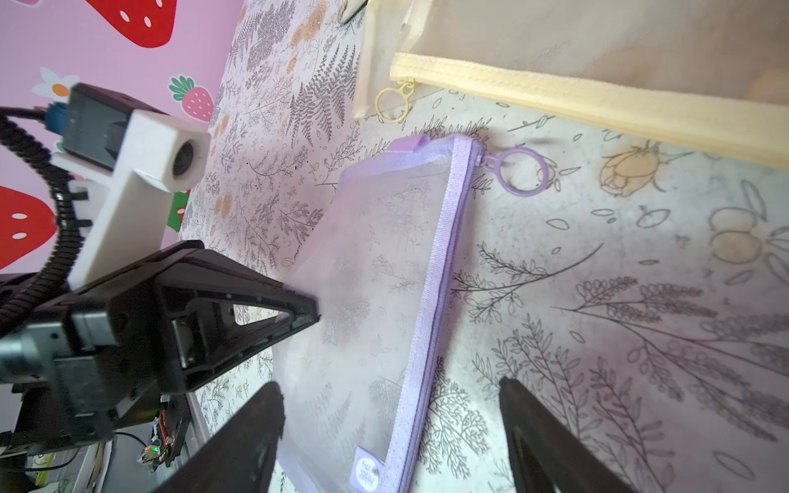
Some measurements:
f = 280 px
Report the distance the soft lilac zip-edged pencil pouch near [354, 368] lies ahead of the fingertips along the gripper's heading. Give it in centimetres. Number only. 7.1
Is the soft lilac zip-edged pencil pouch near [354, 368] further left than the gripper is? yes
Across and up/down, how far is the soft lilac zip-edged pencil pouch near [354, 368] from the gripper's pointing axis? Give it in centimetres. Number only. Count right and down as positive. (-2.5, 7.0)
